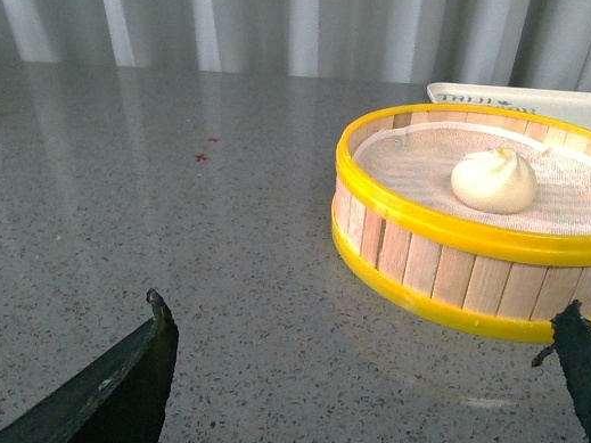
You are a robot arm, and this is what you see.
What distance is there between the spot at x=549, y=301 and the spot at x=559, y=318 (inches)? ~5.9 inches
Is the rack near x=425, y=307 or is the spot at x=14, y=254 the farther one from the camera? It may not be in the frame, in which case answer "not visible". not visible
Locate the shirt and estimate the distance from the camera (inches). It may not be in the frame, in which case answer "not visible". not visible
Tell me the distance between the camera and the basket near x=506, y=247. (Unit: inches)
It may not be in the frame, in which case answer "not visible". About 8.3 inches.
hey which is further back, the spot at x=565, y=328 or the spot at x=76, y=37 The spot at x=76, y=37 sits farther back.
